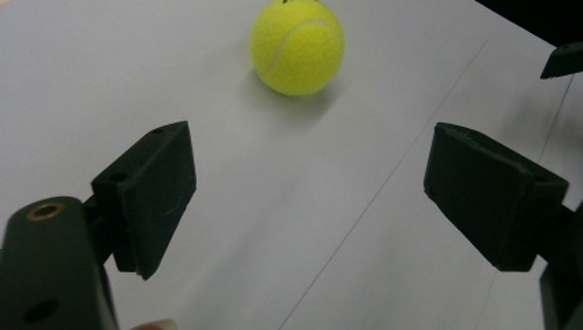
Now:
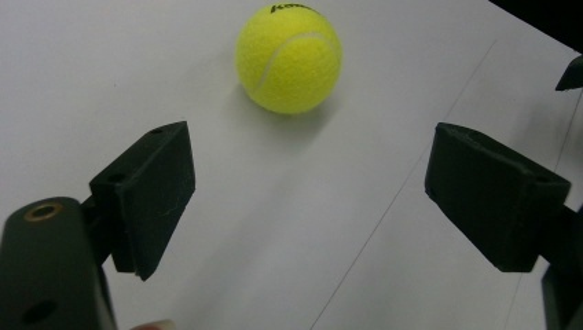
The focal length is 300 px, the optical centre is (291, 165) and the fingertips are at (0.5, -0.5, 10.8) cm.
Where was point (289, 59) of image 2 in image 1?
[298, 43]
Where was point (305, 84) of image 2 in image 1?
[312, 65]
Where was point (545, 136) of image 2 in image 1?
[532, 127]
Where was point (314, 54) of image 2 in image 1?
[320, 38]
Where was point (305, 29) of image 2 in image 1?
[313, 17]
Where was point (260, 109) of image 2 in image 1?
[270, 91]
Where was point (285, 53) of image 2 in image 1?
[295, 37]
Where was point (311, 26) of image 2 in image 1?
[318, 15]
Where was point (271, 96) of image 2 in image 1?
[281, 77]
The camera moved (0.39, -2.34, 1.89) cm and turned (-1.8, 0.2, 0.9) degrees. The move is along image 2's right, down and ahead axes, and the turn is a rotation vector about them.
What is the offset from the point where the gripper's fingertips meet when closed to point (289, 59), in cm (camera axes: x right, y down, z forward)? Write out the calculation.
Match in image 1: (298, 43)
Lens distortion: small
Corrected for the turn = (298, 43) rotated by (1.8, -0.2, -0.9) degrees = (295, 32)
Parallax in y = 32 − 59 = -27 px
Pixels from centre = 32 − 165 = -133 px
Depth = (focal length × move down − pixels from centre × move ahead) / parallax = (300 × (-2.34) − (-133) × 1.89) / (-27) = (-702 − (-251.37)) / (-27) = -450.63 / (-27) = 16.7 cm
Right of the camera = (x − centre x) × depth / focal length = (289 − 291) × 16.7 / 300 = -0.1 cm
Down from the camera = (y − centre y) × depth / focal length = (59 − 165) × 16.7 / 300 = -5.9 cm
Offset = (right, down, depth) − fingertips = (-0.1, -5.9, 16.7) − (0.5, -0.5, 10.8) = (-0.6, -5.4, 5.9) cm
If I closed now, would that point be between the fingertips? no
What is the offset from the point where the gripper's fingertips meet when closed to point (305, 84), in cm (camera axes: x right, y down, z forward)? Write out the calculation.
Match in image 1: (312, 65)
Lens distortion: small
Corrected for the turn = (312, 65) rotated by (1.8, -0.2, -0.9) degrees = (310, 54)
Parallax in y = 54 − 84 = -30 px
Pixels from centre = 54 − 165 = -111 px
Depth = (focal length × move down − pixels from centre × move ahead) / parallax = (300 × (-2.34) − (-111) × 1.89) / (-30) = (-702 − (-209.79)) / (-30) = -492.21 / (-30) = 16.4 cm
Right of the camera = (x − centre x) × depth / focal length = (305 − 291) × 16.4 / 300 = 0.8 cm
Down from the camera = (y − centre y) × depth / focal length = (84 − 165) × 16.4 / 300 = -4.4 cm
Offset = (right, down, depth) − fingertips = (0.8, -4.4, 16.4) − (0.5, -0.5, 10.8) = (0.3, -3.9, 5.6) cm
If I closed now, would that point be between the fingertips? no
